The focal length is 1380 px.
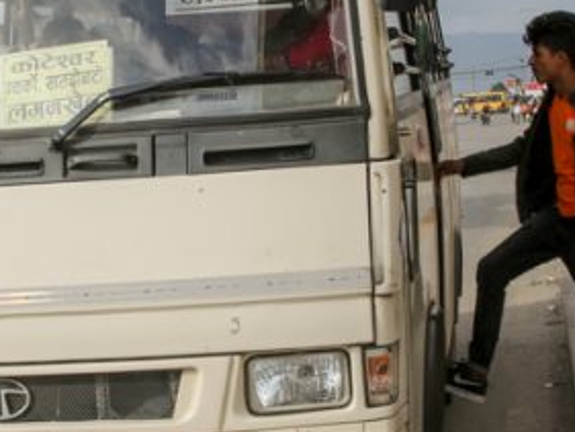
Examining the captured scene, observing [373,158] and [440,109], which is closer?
[373,158]

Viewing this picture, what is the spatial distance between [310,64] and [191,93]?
35 centimetres

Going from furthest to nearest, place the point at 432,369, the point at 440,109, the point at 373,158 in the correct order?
1. the point at 440,109
2. the point at 432,369
3. the point at 373,158

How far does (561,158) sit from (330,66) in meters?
1.95

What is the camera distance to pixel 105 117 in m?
3.92

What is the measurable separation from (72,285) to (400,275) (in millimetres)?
890

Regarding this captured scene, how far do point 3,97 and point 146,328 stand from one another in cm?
85

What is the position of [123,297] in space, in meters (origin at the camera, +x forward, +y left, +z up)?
(3.74, 0.44, -0.22)

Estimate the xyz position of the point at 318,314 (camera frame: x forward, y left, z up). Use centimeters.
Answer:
(370, -8, -26)

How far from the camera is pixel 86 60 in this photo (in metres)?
4.04

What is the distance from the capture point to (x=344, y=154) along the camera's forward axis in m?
3.77

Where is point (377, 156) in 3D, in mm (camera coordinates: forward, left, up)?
(3782, -247, 163)

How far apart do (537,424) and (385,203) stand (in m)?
3.73

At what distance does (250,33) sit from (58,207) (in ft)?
2.45

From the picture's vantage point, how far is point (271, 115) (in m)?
3.85

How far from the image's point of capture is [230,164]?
3807mm

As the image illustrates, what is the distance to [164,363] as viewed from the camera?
3742mm

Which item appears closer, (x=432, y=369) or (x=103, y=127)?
(x=103, y=127)

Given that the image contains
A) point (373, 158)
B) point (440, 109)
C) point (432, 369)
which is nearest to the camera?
point (373, 158)

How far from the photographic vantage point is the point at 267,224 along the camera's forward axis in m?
3.74

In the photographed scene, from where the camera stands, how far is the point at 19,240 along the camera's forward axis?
12.6 feet

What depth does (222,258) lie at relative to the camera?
373 centimetres
